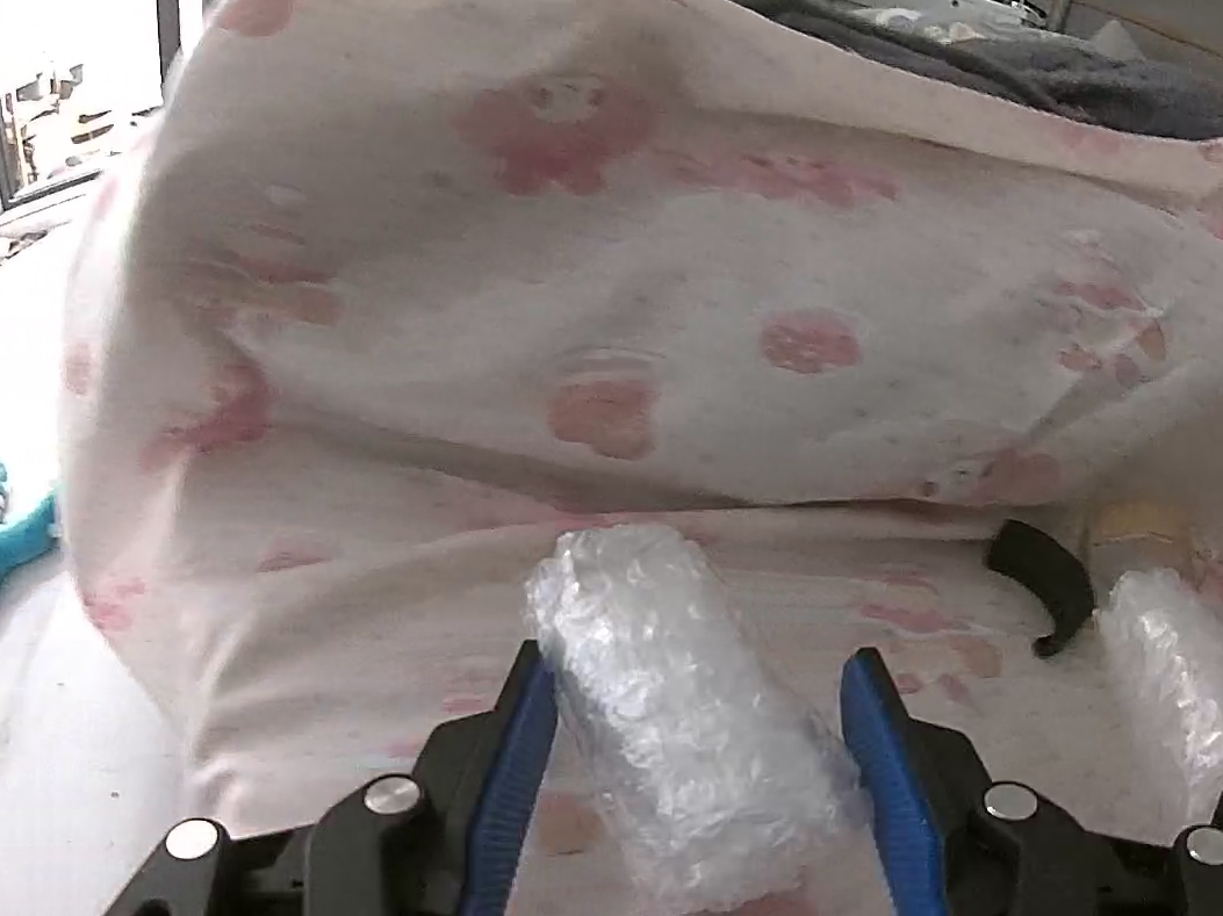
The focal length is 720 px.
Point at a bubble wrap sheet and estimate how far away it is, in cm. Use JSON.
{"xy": [719, 783], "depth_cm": 9.0}
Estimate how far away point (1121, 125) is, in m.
0.315
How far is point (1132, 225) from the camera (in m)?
0.223
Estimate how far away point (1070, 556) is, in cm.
22.9
